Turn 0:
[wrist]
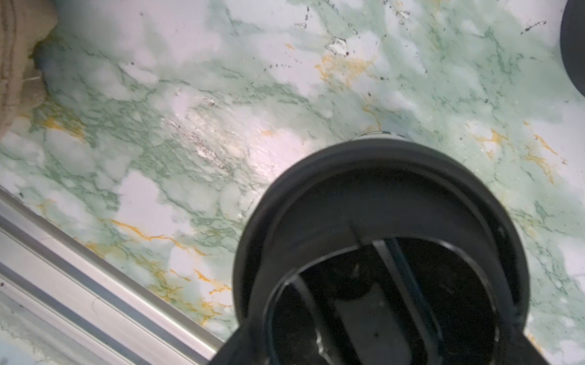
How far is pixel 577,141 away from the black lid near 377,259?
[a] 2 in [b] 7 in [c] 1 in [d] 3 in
[b] 7 in

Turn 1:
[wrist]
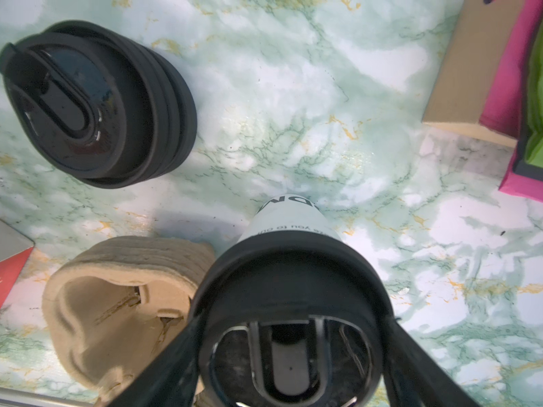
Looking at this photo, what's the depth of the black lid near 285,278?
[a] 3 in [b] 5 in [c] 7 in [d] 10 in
[a] 3 in

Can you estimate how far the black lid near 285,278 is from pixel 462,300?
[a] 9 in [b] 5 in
[a] 9 in

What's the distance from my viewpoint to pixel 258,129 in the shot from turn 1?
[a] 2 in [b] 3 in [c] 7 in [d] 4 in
[c] 7 in

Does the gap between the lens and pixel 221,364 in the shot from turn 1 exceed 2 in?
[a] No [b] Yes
[b] Yes

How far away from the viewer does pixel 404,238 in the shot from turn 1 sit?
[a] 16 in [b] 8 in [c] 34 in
[b] 8 in

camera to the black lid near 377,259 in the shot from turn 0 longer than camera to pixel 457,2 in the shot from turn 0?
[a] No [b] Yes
[a] No

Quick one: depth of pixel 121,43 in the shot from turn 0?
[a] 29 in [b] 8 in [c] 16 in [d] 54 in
[b] 8 in

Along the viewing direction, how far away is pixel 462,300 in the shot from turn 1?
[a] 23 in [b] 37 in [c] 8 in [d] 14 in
[c] 8 in

